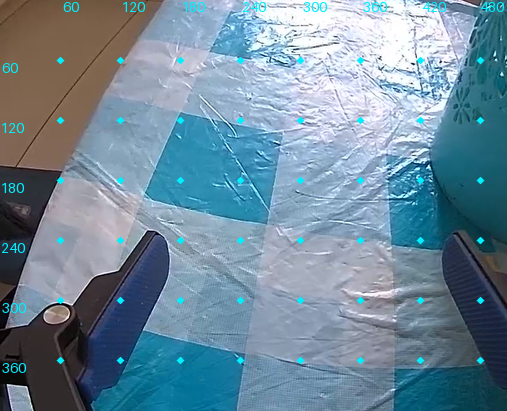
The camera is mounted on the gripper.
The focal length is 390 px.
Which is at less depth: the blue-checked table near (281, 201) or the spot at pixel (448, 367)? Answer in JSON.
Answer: {"result": "spot at pixel (448, 367)"}
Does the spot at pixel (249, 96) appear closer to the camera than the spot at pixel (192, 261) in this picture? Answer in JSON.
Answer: {"result": false}
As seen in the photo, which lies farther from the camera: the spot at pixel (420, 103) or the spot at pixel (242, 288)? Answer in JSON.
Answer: {"result": "spot at pixel (420, 103)"}
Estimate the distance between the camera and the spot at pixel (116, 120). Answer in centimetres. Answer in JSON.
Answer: {"result_cm": 19.0}
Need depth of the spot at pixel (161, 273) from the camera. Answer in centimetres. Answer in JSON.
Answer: {"result_cm": 11.7}
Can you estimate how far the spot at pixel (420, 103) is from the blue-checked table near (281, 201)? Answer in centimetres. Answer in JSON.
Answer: {"result_cm": 11.9}
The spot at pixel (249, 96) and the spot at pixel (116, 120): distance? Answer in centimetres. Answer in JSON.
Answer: {"result_cm": 7.6}
